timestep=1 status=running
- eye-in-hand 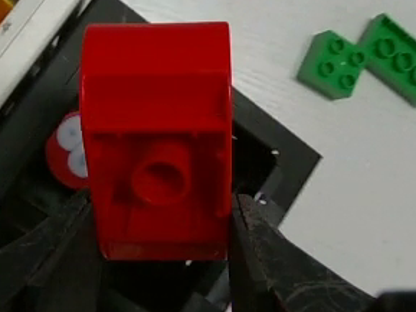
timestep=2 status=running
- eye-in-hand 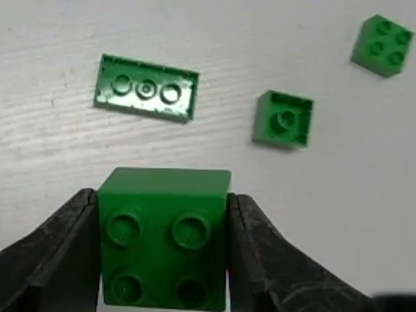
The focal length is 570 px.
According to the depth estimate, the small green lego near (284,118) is 14.9 inches from the camera.
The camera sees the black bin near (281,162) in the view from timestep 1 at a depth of 8.6 inches.
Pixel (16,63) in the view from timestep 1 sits 7.4 inches from the camera.
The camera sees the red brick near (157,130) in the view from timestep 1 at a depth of 4.8 inches.
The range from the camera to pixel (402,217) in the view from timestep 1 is 15.4 inches.
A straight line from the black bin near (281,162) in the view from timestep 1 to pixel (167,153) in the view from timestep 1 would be 4.0 inches long.
